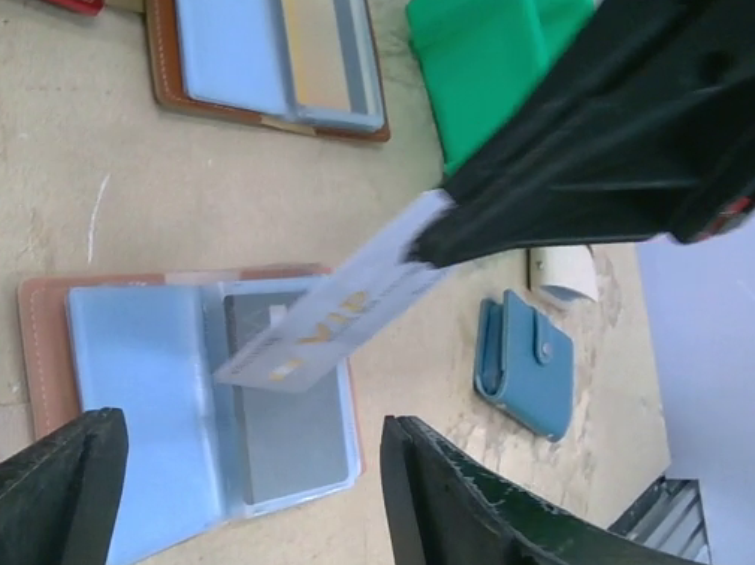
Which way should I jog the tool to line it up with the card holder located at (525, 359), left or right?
right

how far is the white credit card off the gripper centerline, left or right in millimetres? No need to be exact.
30 millimeters to the right

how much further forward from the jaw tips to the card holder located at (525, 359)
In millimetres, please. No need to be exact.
about 188 millimeters

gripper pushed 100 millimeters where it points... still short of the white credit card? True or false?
false

